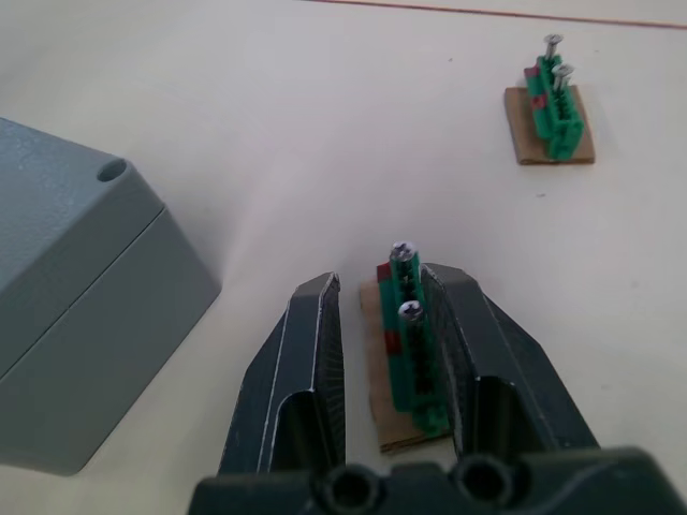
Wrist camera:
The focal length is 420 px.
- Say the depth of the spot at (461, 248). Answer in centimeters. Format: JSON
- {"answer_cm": 13.3}
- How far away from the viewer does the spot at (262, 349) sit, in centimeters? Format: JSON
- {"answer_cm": 7.4}
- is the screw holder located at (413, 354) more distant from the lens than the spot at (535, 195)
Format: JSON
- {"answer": false}
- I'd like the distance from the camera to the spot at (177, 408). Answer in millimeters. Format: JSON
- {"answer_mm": 114}
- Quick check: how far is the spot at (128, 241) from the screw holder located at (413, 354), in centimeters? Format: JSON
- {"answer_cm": 7.3}
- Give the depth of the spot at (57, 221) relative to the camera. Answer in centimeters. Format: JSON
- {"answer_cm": 8.6}
